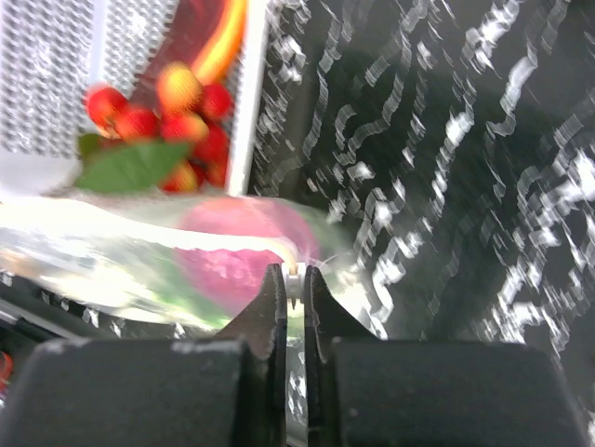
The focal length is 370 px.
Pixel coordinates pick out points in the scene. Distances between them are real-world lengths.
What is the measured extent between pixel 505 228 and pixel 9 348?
2.027ft

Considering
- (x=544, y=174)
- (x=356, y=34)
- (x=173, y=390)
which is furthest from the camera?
(x=356, y=34)

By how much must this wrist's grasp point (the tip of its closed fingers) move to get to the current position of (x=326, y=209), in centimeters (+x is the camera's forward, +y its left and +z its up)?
(24.0, -2.9, 3.8)

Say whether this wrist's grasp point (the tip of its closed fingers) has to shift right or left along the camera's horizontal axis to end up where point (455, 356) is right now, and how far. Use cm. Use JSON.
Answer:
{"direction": "right", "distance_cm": 1.6}

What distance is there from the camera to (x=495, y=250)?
360 millimetres

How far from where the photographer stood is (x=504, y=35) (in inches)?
13.50

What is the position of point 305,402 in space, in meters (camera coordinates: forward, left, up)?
(0.053, -0.001, -0.026)

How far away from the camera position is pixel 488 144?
354 millimetres

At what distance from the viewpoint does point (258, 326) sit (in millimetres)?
86

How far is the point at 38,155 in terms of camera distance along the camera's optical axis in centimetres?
37.6

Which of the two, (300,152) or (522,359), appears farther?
(300,152)

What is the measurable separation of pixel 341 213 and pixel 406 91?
139 mm

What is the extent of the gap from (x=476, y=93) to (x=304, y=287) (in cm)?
32.5

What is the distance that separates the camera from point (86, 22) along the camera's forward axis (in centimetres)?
39.8

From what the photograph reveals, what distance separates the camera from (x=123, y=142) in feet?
1.051

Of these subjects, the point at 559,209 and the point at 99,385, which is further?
the point at 559,209

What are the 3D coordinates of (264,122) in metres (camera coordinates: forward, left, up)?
(0.394, 0.040, 0.113)

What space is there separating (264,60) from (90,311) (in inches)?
14.54

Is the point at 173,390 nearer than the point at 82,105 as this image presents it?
Yes

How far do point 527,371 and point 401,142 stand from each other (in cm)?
36.1

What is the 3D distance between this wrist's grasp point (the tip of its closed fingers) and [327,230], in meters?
0.243

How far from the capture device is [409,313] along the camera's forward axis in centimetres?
38.2

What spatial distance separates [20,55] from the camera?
349 mm

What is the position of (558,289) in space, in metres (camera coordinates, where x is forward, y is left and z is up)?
(0.352, -0.251, -0.060)

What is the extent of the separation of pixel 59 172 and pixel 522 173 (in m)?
0.479

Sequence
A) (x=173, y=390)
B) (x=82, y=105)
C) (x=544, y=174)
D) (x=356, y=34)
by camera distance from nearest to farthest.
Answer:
(x=173, y=390)
(x=544, y=174)
(x=356, y=34)
(x=82, y=105)

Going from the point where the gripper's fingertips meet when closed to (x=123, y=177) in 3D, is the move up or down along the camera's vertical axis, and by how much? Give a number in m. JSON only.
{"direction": "up", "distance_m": 0.058}
